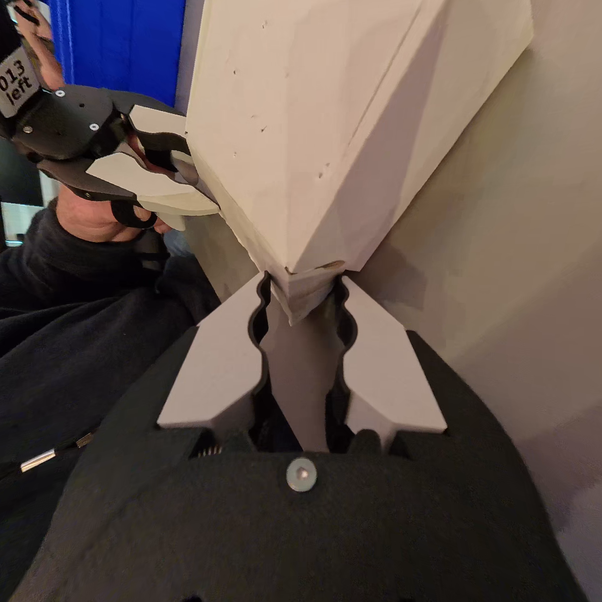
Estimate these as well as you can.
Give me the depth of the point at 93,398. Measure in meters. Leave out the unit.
0.211
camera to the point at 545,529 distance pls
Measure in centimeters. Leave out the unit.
4.6
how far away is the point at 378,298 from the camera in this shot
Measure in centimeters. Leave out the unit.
13.9
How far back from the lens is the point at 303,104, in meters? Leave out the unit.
0.092
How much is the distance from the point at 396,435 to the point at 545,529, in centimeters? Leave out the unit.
2.8
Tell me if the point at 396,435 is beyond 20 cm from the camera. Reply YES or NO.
NO.
